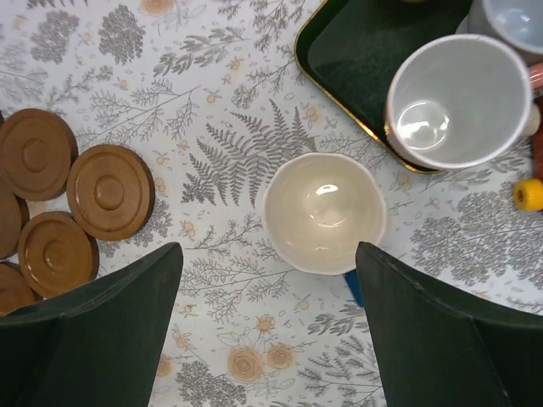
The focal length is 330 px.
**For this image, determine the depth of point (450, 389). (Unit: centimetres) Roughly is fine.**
7cm

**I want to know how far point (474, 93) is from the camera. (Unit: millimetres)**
239mm

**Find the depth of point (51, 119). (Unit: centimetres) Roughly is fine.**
38cm

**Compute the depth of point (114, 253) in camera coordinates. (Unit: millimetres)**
390mm

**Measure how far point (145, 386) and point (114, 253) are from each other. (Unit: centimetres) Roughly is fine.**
32cm

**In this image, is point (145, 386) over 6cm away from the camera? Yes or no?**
Yes

